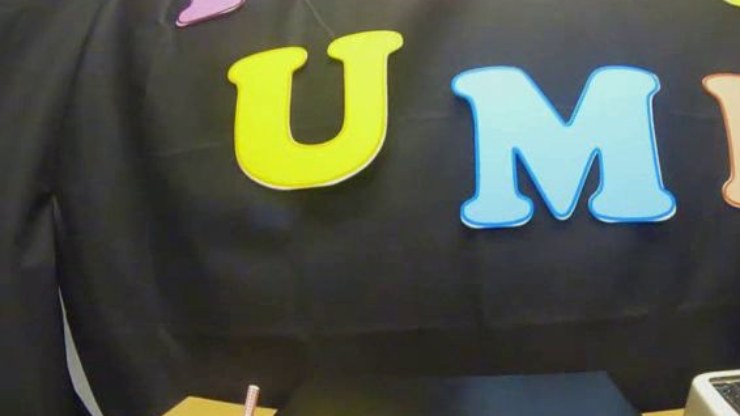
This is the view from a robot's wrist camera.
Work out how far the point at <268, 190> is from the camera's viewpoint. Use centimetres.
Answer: About 69.8 centimeters.
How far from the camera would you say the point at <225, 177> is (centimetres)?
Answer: About 71.8 centimeters.
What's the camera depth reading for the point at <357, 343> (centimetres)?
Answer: About 64.8 centimeters.
